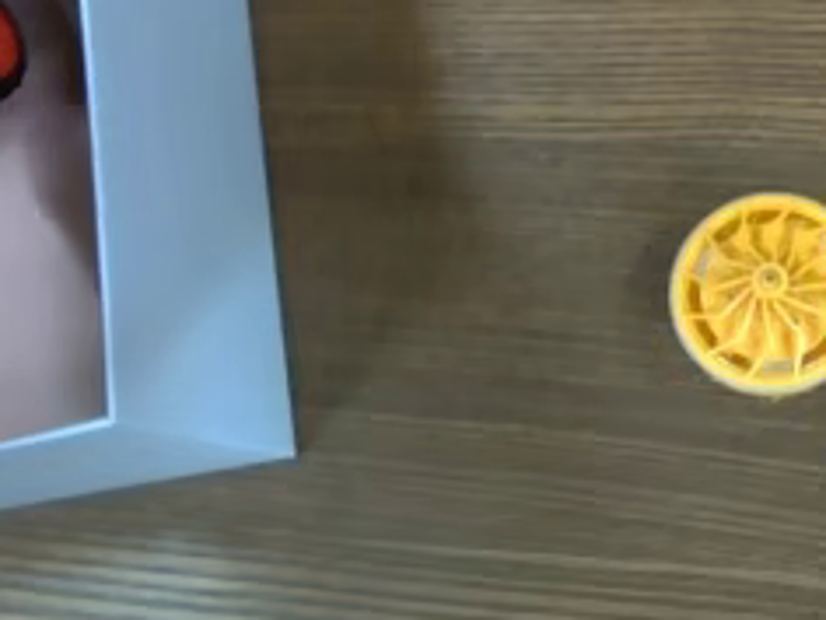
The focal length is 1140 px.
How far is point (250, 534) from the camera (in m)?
0.330
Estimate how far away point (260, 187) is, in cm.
33.8
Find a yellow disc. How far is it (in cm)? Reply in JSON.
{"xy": [771, 271], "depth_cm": 28.6}
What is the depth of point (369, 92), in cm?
34.1
